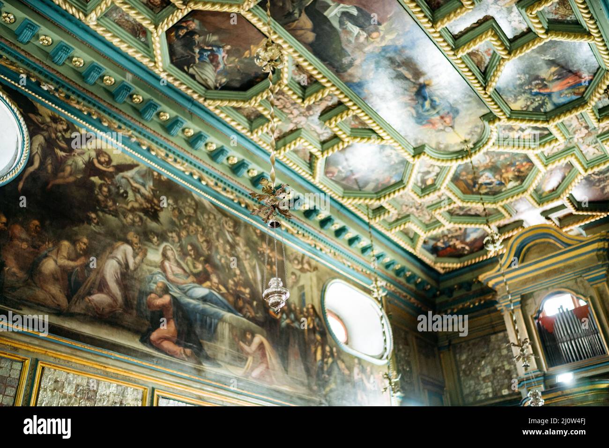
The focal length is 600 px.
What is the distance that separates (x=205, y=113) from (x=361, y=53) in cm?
296

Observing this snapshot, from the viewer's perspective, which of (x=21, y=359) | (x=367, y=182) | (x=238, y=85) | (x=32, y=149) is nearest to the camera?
(x=21, y=359)

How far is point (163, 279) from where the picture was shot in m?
9.16

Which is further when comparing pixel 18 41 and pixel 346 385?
pixel 346 385

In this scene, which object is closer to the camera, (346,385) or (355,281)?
(346,385)

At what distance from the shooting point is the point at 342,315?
1393 centimetres

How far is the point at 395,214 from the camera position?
14141 millimetres

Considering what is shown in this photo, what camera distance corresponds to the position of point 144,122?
10.0 m

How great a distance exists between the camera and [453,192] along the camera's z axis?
1335cm

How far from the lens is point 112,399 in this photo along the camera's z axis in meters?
7.56

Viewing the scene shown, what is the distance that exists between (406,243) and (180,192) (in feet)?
21.7

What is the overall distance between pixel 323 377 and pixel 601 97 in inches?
292

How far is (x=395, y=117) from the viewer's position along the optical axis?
1132cm

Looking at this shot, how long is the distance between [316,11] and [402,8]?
1.32m

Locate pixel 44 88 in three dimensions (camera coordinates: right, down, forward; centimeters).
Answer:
(-380, -197, 871)

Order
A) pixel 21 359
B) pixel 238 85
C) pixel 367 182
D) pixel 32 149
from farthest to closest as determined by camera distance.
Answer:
pixel 367 182 → pixel 238 85 → pixel 32 149 → pixel 21 359

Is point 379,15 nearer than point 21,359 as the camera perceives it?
No

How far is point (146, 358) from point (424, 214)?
8102mm

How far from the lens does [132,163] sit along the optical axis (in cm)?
967

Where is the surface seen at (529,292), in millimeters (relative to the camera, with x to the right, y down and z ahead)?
(5197, 1574, 13781)

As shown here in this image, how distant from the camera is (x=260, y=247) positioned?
11.4 m

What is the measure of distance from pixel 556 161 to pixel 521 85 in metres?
2.53

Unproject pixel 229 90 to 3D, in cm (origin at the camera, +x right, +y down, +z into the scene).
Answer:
(-131, -233, 1041)
